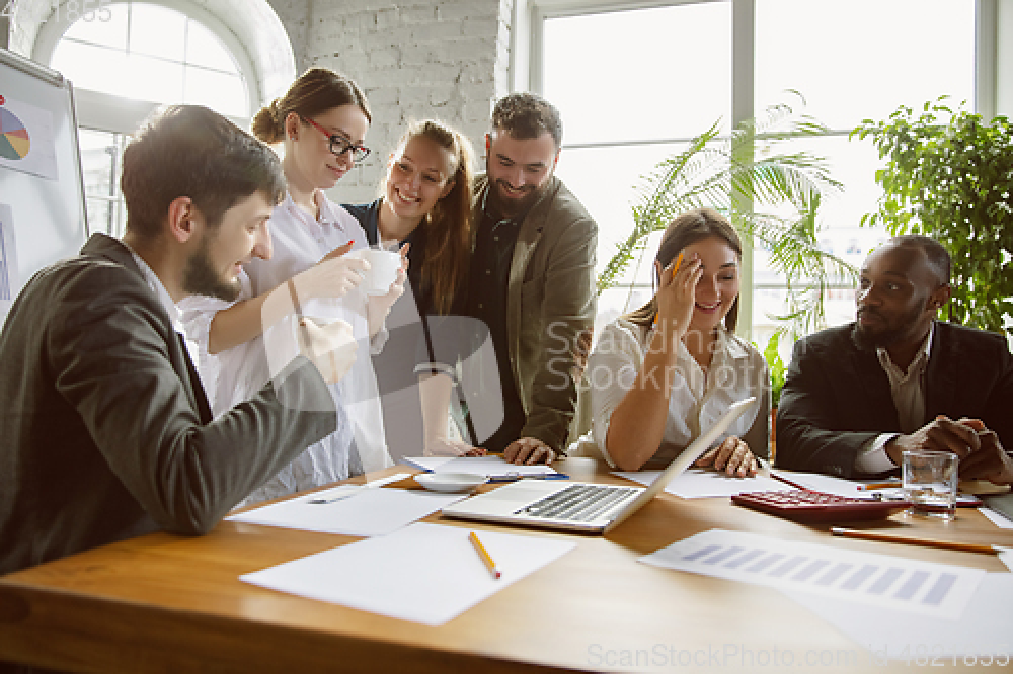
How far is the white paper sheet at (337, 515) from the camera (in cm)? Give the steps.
Opposite edges: (228, 518), (466, 496)
Physical size across the view ≈ 32.5 cm
Size in pixels = √((466 - 228)² + (518 - 496)²) = 239 px
Focal length ≈ 690 px
Distance = focal length · physical size / size in pixels = 690 · 32.5 / 239 = 93.8 cm
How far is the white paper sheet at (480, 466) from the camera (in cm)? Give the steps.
Opposite edges: (412, 466), (551, 467)
Physical size across the view ≈ 27.7 cm
Size in pixels = √((551 - 412)² + (467 - 466)²) = 139 px
Distance = focal length · physical size / size in pixels = 690 · 27.7 / 139 = 137.5 cm
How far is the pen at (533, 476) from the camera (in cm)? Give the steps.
Opposite edges: (488, 478), (567, 475)
Physical size across the view ≈ 14.3 cm
Size in pixels = √((567 - 488)² + (478 - 475)²) = 79 px
Distance = focal length · physical size / size in pixels = 690 · 14.3 / 79 = 124.9 cm
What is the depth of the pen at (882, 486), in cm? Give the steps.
Opposite edges: (856, 487), (901, 484)
Physical size across the view ≈ 8.4 cm
Size in pixels = √((901 - 856)² + (487 - 484)²) = 45 px
Distance = focal length · physical size / size in pixels = 690 · 8.4 / 45 = 128.8 cm
